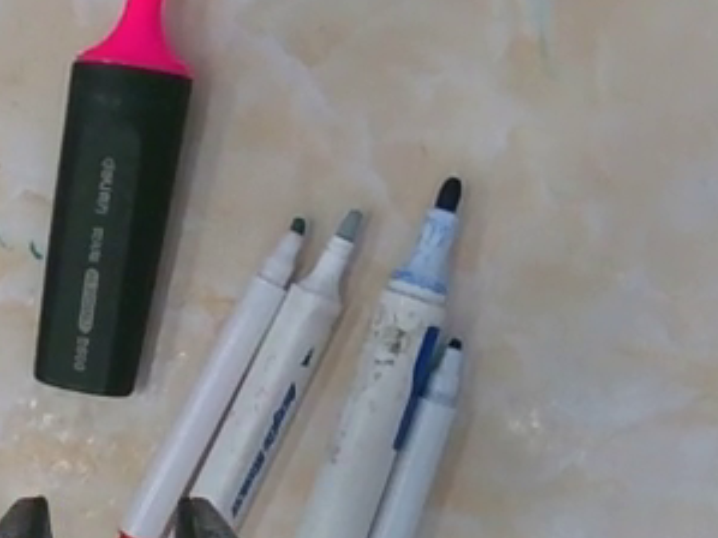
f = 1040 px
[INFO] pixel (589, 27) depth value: 24 centimetres
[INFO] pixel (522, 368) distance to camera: 24 centimetres
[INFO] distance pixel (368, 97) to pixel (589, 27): 5 centimetres
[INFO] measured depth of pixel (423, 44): 24 centimetres
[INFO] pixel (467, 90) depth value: 24 centimetres
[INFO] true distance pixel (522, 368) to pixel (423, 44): 7 centimetres
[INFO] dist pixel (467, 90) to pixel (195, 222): 7 centimetres
